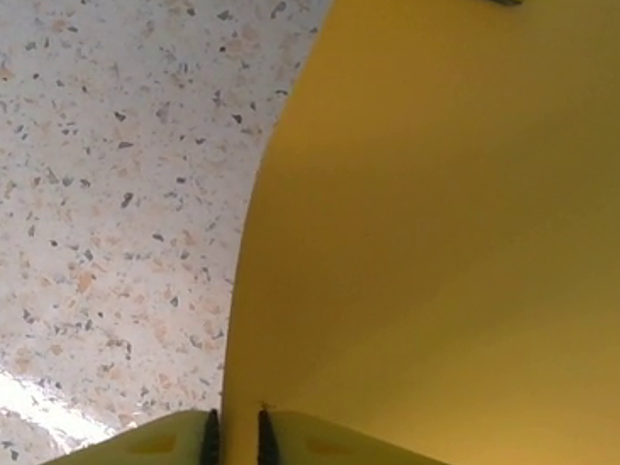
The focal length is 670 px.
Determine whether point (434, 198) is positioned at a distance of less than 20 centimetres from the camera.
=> Yes.
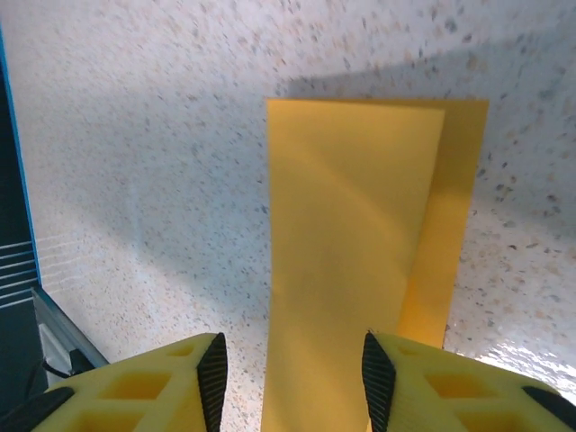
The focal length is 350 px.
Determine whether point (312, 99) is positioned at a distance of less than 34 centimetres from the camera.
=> Yes.
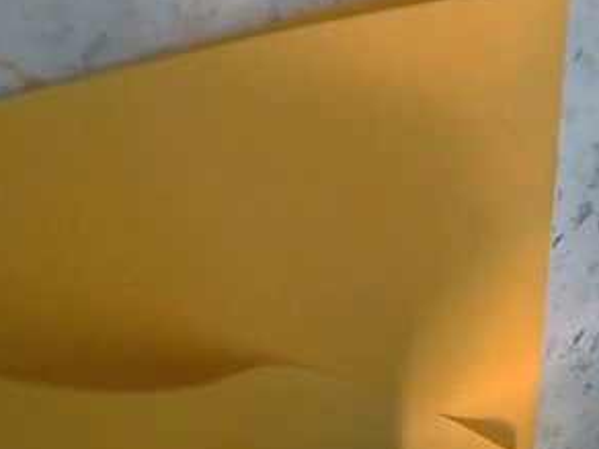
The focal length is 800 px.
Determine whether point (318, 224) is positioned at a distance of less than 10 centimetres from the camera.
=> Yes.
